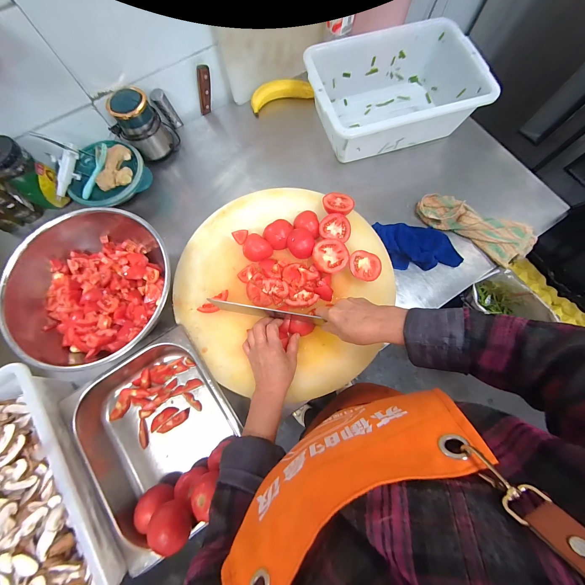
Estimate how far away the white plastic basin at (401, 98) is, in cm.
66.6
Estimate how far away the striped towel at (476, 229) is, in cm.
60.2
